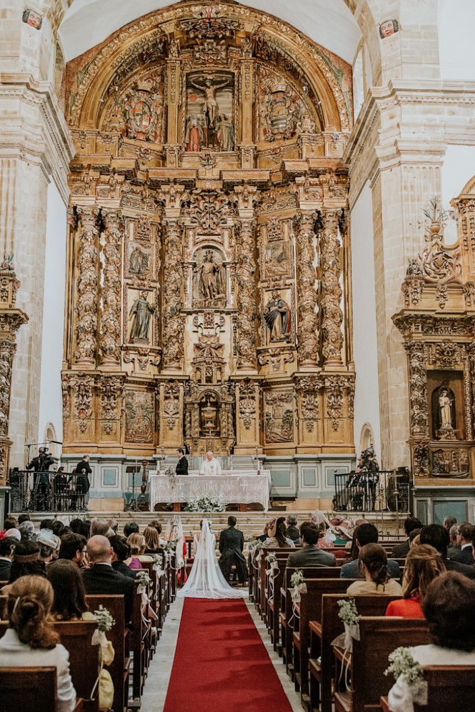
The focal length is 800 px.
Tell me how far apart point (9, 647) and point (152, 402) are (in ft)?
66.7

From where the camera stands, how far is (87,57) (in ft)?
80.5

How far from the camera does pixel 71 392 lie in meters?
22.8

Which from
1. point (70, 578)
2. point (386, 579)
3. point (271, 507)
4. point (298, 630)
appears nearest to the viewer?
point (70, 578)

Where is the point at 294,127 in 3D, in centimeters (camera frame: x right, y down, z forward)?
(182, -729, 2542)

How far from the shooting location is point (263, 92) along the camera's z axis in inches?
1026

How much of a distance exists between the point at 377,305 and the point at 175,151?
915 cm

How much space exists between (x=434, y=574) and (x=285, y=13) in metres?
23.1

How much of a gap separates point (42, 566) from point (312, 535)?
11.7ft

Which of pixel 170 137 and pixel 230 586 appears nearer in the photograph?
pixel 230 586

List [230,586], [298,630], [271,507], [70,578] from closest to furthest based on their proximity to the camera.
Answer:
[70,578]
[298,630]
[230,586]
[271,507]

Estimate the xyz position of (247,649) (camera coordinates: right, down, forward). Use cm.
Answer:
(12, 336, 913)

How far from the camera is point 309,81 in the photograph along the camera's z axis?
25.0 meters

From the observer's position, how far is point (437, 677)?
3.57 m

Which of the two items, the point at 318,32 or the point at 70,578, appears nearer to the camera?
the point at 70,578

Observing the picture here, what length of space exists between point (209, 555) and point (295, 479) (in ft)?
31.7

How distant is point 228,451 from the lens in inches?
930

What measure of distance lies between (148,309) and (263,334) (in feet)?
11.9

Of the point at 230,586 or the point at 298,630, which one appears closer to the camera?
the point at 298,630

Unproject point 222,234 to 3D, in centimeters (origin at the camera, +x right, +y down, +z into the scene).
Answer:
(-49, -386, 2534)

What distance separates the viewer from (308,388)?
23.2 metres

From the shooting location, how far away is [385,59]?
19.9 m

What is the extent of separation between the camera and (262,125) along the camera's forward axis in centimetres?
2597
